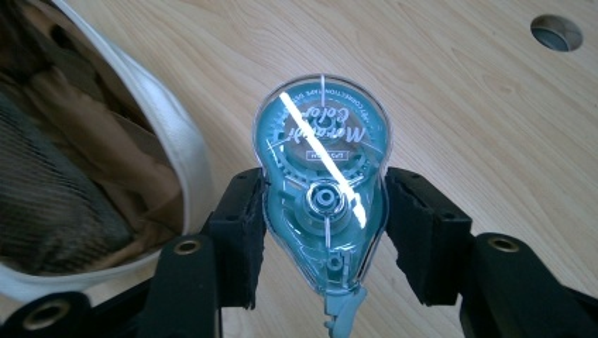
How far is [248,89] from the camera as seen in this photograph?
27.0 cm

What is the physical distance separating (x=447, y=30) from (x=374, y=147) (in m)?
0.273

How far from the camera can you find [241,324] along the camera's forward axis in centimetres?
19.9

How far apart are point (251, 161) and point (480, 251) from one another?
19.6cm

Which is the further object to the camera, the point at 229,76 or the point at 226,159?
the point at 229,76

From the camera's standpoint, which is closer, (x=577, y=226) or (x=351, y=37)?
(x=577, y=226)

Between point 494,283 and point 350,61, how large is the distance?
0.258 meters

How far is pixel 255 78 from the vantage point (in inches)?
10.83

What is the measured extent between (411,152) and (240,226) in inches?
8.27

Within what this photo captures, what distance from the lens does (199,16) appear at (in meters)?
0.304

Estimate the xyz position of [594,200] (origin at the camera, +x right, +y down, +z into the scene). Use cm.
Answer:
(22.9, 2.5, 23.6)

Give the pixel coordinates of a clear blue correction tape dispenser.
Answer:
(322,190)

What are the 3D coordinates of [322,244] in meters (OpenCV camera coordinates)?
(0.006, 0.021, 0.083)

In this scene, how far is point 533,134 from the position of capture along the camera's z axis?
257mm

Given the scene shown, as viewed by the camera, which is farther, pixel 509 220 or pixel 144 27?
pixel 144 27

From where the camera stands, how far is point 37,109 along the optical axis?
0.249 m

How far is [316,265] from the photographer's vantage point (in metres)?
0.082

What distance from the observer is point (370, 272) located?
213 millimetres
